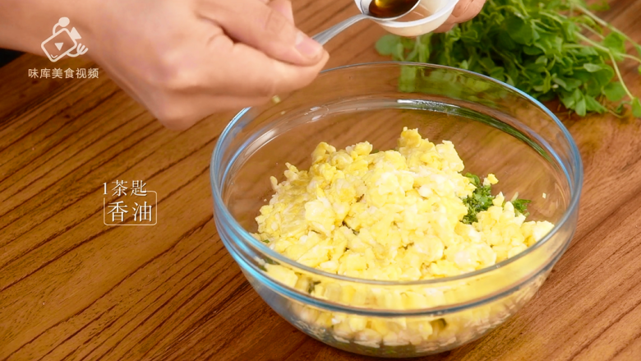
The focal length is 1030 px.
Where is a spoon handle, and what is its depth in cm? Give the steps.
Pixel: (338, 29)
Endpoints: (314, 39), (366, 15)
Size in pixels = √((366 - 314)² + (39 - 15)²) = 57 px
Actual size ≈ 3.2 cm
Distance from the camera = focal length · actual size / size in pixels = 1030 · 3.2 / 57 = 57.8 cm
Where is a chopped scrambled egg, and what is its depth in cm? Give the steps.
Pixel: (386, 232)
Endpoints: (253, 234), (551, 227)
Size in pixels = √((551 - 253)² + (234 - 227)²) = 298 px
Actual size ≈ 17.1 cm
Distance from the camera = focal length · actual size / size in pixels = 1030 · 17.1 / 298 = 59.1 cm
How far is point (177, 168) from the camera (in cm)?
72.0
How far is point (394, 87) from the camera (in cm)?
68.1
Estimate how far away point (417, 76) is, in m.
0.67
